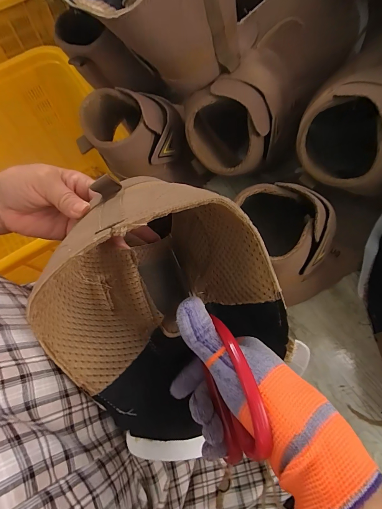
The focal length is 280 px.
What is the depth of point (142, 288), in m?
0.146
